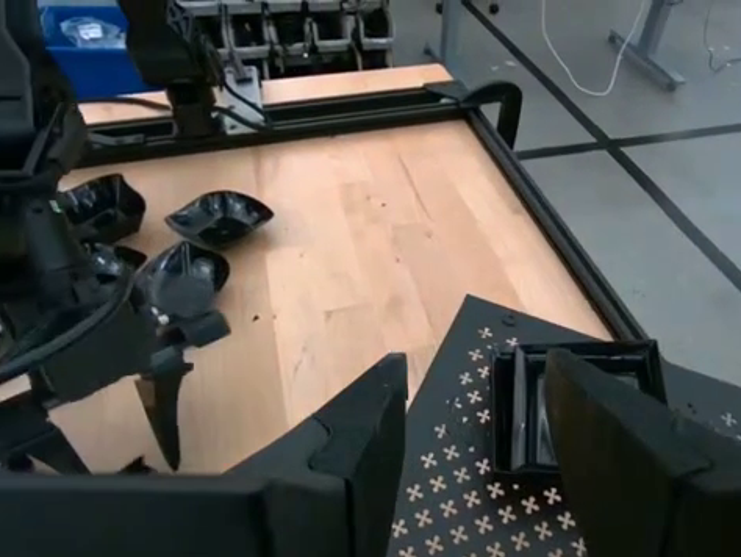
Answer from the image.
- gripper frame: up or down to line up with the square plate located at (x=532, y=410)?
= down
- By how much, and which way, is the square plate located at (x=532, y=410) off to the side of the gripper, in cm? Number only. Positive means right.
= +3.7
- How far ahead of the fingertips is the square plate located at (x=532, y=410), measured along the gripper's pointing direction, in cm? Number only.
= 9.2
